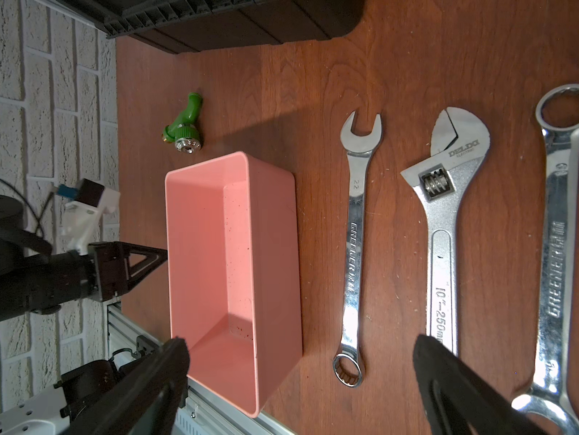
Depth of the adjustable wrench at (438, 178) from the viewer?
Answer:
roughly 19.4 centimetres
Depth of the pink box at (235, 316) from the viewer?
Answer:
roughly 35.8 centimetres
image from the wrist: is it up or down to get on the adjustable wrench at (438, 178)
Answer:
up
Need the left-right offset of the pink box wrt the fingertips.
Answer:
left 10.6 centimetres
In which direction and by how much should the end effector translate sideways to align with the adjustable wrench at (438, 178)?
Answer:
right 10.4 centimetres
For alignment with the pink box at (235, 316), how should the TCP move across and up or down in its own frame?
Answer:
left 10.6 centimetres, then down 19.6 centimetres
